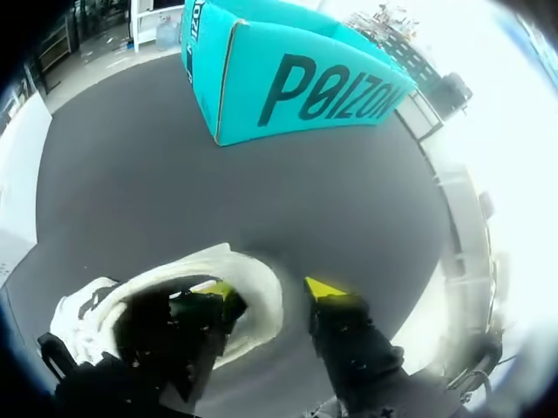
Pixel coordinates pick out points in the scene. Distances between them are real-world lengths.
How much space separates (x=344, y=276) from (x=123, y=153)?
0.336 meters

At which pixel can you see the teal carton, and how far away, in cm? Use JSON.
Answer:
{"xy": [288, 78], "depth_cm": 15.0}

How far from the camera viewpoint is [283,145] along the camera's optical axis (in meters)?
0.247

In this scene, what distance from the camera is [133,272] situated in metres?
0.147

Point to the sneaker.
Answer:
(253, 283)

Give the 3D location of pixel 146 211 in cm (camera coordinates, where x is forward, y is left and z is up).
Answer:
(16.9, 14.1, 0.0)

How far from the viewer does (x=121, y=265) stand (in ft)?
0.472

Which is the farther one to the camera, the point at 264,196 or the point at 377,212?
the point at 377,212

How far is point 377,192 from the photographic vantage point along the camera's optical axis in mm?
282

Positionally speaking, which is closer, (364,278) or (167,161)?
(167,161)

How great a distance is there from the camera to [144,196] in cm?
17.3

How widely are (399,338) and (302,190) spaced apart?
0.331 meters

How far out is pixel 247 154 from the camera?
22.6 centimetres

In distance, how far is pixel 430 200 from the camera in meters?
0.359

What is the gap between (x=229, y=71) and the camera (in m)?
0.117

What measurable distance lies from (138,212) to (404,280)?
1.364 feet

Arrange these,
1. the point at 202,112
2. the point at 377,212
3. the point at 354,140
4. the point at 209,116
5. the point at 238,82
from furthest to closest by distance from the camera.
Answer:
the point at 354,140 > the point at 377,212 > the point at 202,112 > the point at 209,116 > the point at 238,82

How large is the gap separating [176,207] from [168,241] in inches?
1.50

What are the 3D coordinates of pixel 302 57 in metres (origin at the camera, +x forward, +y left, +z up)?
(0.125, -0.027, 0.143)
